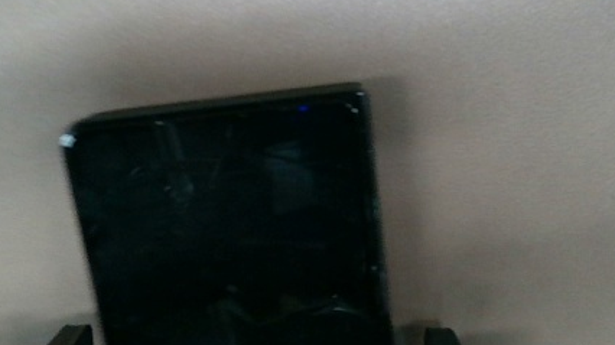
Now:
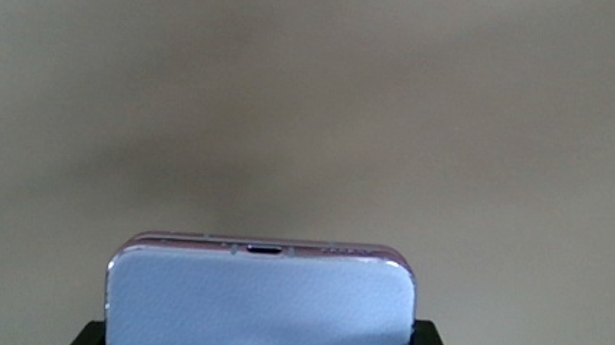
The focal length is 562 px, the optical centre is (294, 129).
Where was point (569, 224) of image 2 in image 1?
out of view
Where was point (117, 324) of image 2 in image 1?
moved
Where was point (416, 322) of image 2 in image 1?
on the gripper
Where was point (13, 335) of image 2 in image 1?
out of view
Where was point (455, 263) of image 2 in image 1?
out of view
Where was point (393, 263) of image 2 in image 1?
moved
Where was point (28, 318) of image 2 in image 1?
out of view
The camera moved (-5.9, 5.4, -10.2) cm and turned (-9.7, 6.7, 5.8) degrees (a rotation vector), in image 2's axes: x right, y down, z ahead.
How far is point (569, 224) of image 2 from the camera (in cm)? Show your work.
Same point in image 1: out of view, so can't triangulate
Depth by eye ~ 30.0 cm
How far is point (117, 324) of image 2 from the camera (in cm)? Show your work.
Same point in image 1: it moved, so can't triangulate
Depth by eye ~ 13.0 cm
